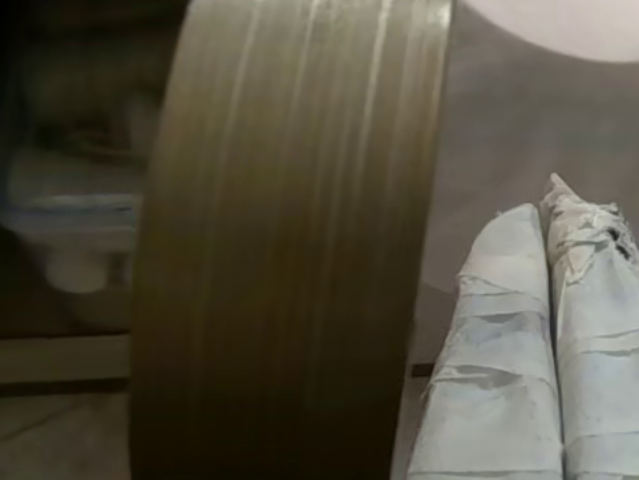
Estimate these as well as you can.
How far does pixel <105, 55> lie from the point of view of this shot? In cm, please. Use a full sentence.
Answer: From the lens, pixel <105, 55> is about 90 cm away.
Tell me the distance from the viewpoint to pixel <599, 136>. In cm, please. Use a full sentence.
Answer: From the lens, pixel <599, 136> is about 64 cm away.
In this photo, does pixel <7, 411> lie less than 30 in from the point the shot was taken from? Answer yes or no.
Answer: No
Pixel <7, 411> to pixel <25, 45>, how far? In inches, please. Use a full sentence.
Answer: As the crow flies, pixel <7, 411> to pixel <25, 45> is 15 in.
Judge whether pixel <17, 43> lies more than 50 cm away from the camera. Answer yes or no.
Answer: Yes
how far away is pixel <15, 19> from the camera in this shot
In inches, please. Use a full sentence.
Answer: Pixel <15, 19> lies at roughly 35 in from the camera.
